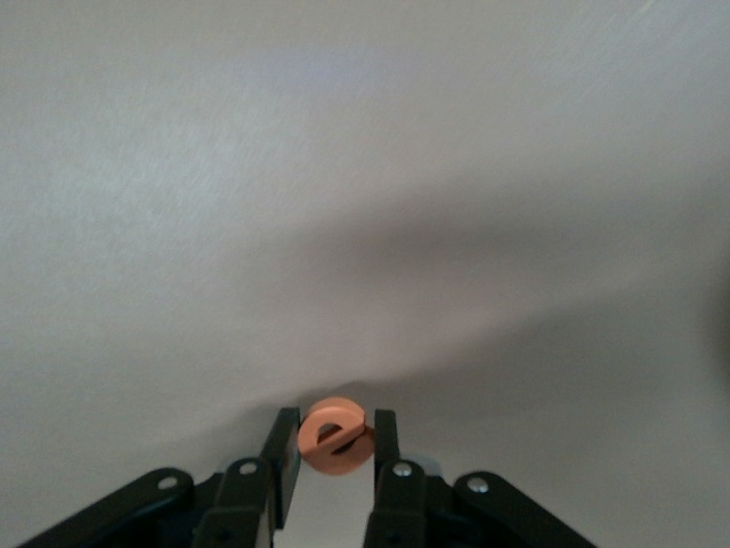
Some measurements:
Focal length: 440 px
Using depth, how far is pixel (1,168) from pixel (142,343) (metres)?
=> 0.082 m
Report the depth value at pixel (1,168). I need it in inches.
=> 6.4 in
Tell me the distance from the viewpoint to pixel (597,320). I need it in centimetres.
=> 17.5 cm
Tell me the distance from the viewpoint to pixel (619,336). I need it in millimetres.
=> 177 mm
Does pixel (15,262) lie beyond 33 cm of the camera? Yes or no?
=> no
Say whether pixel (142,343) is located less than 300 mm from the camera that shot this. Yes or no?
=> yes
